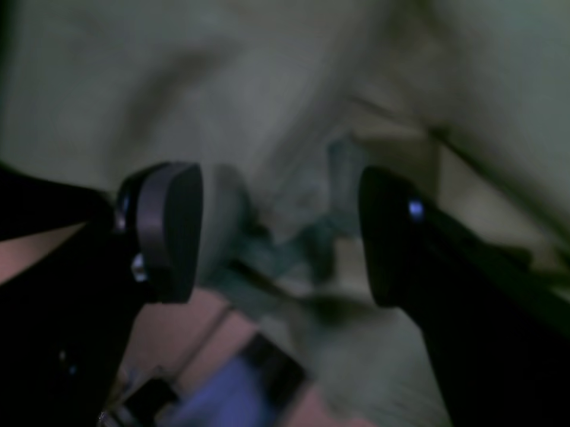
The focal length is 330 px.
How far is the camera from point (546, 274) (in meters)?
0.112

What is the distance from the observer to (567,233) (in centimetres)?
10.4

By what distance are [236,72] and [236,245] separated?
0.271 ft

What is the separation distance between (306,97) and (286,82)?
1.1 cm

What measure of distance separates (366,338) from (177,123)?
0.452ft

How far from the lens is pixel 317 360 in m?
0.156

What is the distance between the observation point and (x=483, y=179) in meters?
0.114

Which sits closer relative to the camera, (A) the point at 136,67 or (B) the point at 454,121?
(B) the point at 454,121

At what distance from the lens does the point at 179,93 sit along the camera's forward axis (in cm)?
15.7

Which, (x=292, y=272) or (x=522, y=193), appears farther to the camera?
(x=292, y=272)

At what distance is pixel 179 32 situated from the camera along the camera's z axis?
0.146 meters

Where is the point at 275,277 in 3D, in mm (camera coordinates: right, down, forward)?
(-5, 32, 162)

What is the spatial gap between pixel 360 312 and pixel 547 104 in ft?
0.328

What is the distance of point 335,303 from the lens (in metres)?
0.149

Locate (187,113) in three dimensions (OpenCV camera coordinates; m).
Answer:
(-0.048, -0.050, 0.160)

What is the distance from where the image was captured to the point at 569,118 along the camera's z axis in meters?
0.096

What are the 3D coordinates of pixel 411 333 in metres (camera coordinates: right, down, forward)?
(0.053, 0.050, 0.138)

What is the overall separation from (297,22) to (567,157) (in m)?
0.100

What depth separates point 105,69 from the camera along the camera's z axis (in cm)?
16.9

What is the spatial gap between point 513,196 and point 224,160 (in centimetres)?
11.5
